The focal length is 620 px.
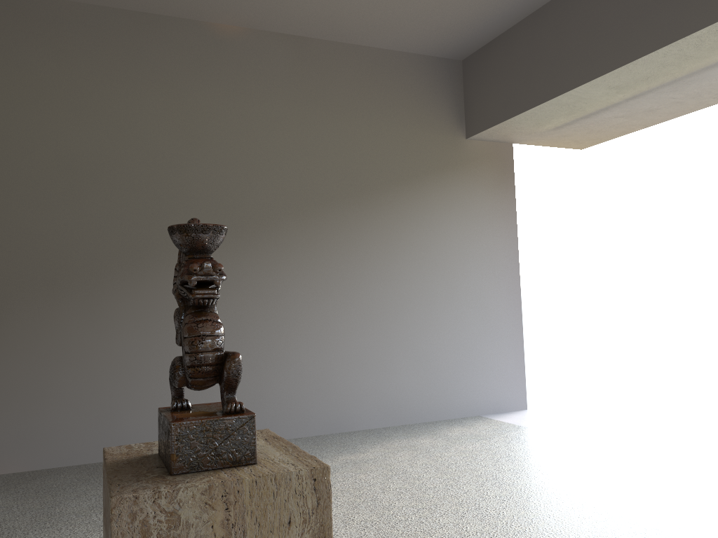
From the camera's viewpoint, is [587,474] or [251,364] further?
[251,364]

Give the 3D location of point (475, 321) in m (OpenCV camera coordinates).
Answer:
(0.97, 0.49, 5.17)

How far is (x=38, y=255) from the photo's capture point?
389 centimetres

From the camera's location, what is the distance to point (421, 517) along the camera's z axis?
2.71 meters

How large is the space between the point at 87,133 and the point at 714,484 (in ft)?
13.5

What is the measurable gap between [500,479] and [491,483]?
82mm

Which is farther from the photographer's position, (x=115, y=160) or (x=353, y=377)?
(x=353, y=377)

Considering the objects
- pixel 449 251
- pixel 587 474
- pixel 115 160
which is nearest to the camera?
pixel 587 474

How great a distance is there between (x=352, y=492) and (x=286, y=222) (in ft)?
6.93

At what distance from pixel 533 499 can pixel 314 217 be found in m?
2.55

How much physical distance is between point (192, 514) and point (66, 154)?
3756mm

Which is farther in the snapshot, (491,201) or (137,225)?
(491,201)

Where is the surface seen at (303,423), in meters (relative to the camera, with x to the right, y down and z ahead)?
(-0.40, 1.16, 4.50)

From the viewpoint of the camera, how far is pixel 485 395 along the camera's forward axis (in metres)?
5.15

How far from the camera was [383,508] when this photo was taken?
284cm

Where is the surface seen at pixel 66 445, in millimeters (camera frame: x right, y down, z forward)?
(-1822, 1140, 3869)

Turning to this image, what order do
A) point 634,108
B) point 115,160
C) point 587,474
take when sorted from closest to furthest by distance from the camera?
point 587,474 < point 115,160 < point 634,108

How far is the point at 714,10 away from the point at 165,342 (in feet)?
12.3

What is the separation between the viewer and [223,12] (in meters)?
4.33

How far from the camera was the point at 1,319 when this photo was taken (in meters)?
3.79

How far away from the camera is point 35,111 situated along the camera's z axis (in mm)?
3952

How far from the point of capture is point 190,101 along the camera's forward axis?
435 cm

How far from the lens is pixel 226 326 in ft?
14.2
